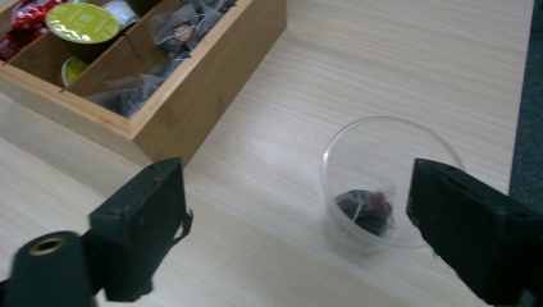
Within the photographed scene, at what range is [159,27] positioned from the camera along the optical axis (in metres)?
0.26

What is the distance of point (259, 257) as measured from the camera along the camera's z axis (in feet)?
0.70

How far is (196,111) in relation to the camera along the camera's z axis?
0.24 meters

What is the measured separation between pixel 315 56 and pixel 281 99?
7.1 cm

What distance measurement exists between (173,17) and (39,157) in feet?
0.62

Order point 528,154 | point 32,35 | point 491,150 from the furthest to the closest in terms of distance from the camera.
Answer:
point 528,154 → point 32,35 → point 491,150

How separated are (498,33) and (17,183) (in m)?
0.52

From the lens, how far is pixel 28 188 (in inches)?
10.03

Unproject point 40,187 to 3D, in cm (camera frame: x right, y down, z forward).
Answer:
(-21.3, 3.2, 25.4)

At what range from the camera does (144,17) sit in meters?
0.25

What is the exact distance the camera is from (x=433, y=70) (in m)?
0.29

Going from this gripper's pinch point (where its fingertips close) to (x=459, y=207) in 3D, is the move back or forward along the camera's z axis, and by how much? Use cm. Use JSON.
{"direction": "back", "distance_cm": 4.0}

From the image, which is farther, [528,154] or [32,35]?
[528,154]

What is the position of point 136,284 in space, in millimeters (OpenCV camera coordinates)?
(-32, 31, 65)

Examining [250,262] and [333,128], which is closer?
[250,262]

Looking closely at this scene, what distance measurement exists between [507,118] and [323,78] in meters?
0.17

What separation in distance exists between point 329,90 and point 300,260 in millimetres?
169

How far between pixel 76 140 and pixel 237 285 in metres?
0.22

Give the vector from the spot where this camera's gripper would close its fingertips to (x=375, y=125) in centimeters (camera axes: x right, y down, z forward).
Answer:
(5.1, -2.2, 4.6)

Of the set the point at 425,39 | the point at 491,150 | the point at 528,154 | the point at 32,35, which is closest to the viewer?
the point at 491,150

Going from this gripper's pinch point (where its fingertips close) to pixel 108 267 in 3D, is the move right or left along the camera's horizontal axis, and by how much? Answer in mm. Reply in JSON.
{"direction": "left", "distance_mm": 46}

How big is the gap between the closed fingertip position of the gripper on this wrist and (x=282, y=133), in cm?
15.5

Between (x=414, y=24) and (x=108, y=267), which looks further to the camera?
(x=414, y=24)

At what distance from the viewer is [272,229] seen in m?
0.22

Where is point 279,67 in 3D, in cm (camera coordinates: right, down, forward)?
(1.0, -9.5, 30.6)

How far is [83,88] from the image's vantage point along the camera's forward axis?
8.69 inches

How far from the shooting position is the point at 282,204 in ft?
0.76
